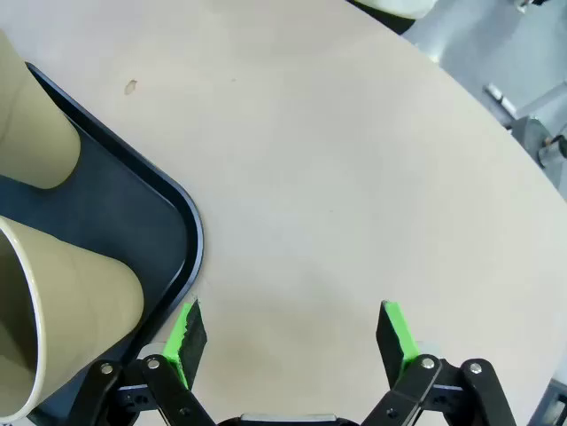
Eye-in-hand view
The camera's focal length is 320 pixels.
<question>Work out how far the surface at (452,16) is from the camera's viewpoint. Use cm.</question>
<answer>Depth: 152.7 cm.</answer>
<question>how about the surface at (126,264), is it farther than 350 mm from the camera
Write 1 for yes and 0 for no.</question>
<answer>0</answer>
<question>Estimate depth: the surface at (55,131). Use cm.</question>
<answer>The surface at (55,131) sits about 19.0 cm away.</answer>
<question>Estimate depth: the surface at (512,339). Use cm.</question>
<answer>Depth: 27.0 cm.</answer>
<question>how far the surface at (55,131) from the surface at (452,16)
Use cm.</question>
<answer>It comes to 216.6 cm.</answer>
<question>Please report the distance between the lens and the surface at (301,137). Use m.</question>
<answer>Approximately 0.269 m.</answer>
